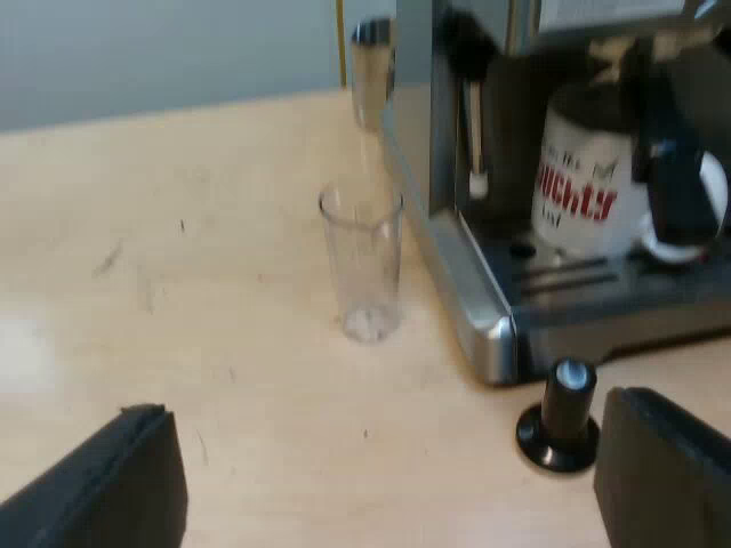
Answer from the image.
Relative to the camera, the tamper at (x=561, y=416) sits at a depth of 37.5 cm.
The camera is separated from the machine at (x=440, y=138) by 47.1 cm.
The tabletop at (x=171, y=285) has a depth from the camera of 54.1 cm.
Along the camera's viewing axis, the drip tray at (x=570, y=280) is 44.2 cm out.
The vector from the machine at (x=440, y=138) to the spot at pixel (x=488, y=127) has a length of 3.5 cm.
The scene depth at the mug at (x=583, y=183) is 42.0 cm.
Of the spot at pixel (x=488, y=127) and the spot at pixel (x=45, y=252), the one in front from the camera's view is the spot at pixel (x=488, y=127).
From the viewpoint of this photo, the spot at pixel (x=199, y=356) is 48.5 cm away.
